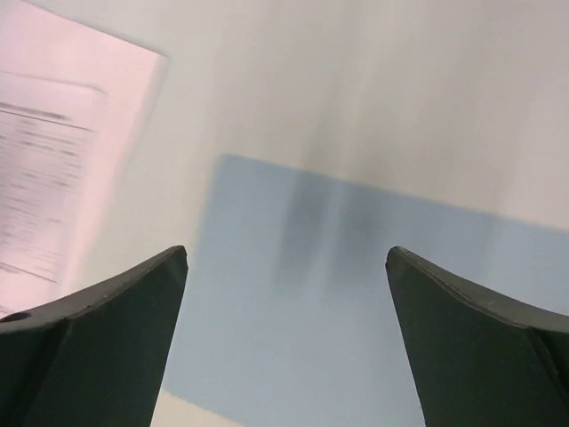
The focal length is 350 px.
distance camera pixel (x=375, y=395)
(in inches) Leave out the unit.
10.6

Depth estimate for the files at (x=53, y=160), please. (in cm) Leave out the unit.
35.4

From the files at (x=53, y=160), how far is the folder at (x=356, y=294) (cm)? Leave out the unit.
32.0

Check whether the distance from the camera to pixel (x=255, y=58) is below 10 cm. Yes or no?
No.

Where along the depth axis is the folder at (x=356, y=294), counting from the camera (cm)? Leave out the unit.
27.7

